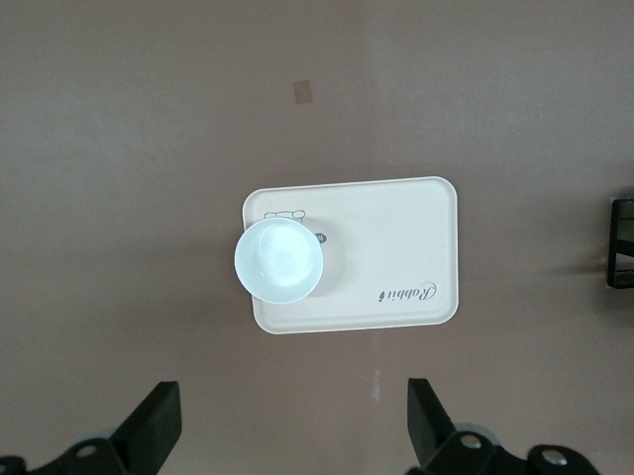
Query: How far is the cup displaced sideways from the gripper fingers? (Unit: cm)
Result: 5.0 to the left
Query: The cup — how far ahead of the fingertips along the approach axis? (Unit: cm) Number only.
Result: 39.2
